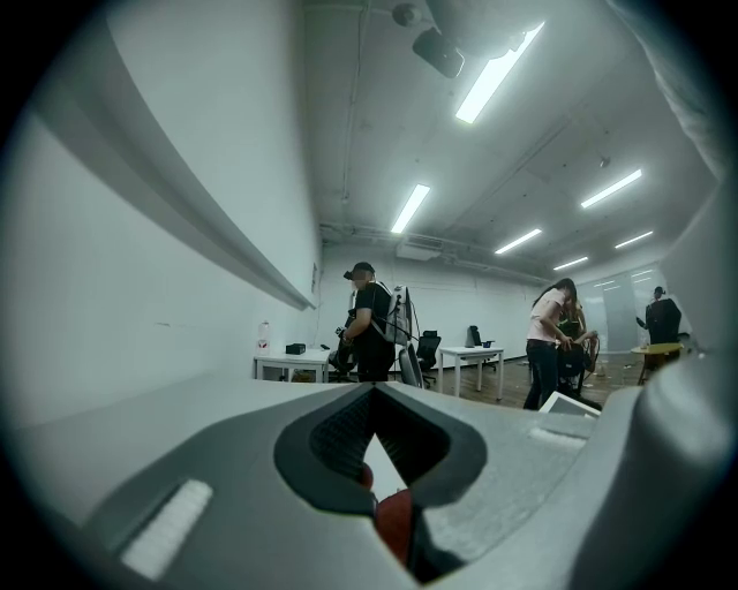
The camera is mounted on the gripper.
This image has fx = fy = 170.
| additional distance the surface at (x=439, y=309) beyond the surface at (x=277, y=254) | 2.7 meters |
| the surface at (x=499, y=172)-the surface at (x=281, y=280) closer to camera | the surface at (x=281, y=280) |
| the surface at (x=306, y=354) observed depth | 1.5 meters |
| more distant of the surface at (x=243, y=237) / the surface at (x=471, y=241) | the surface at (x=471, y=241) |
